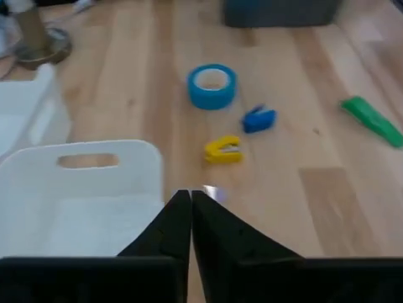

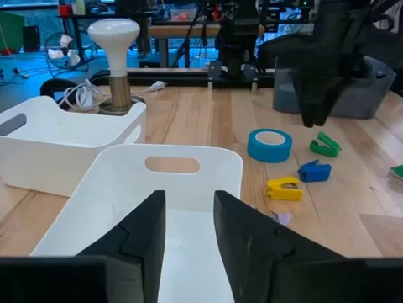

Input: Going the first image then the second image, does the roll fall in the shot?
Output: yes
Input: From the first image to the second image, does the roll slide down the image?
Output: yes
